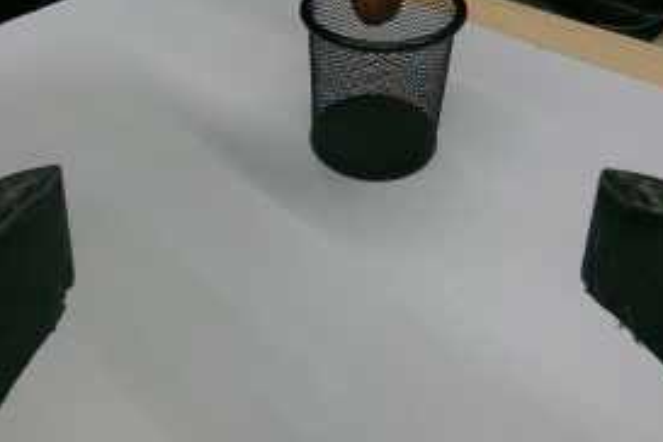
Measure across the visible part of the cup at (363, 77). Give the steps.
True size ≈ 7.3 cm
Edge pixels: (311, 81), (445, 71)
Size in the image = √((445 - 311)² + (81 - 71)²) = 134 px
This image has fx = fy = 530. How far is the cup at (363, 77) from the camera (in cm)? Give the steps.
Depth = focal length · true size / size in the image = 530 · 7.3 / 134 = 28.9 cm
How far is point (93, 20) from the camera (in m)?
0.505
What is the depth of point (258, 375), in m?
0.239
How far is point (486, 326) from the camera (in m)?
0.249
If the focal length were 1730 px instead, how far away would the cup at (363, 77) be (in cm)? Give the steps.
Depth = focal length · true size / size in the image = 1730 · 7.3 / 134 = 94.2 cm
